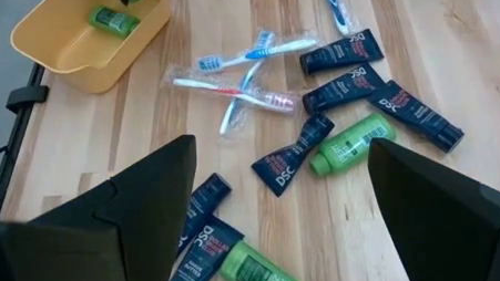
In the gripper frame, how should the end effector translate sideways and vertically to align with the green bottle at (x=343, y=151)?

Right by 89 millimeters, down by 140 millimeters

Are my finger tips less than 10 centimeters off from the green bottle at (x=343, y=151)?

Nope

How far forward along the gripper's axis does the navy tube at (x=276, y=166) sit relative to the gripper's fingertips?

246 millimeters

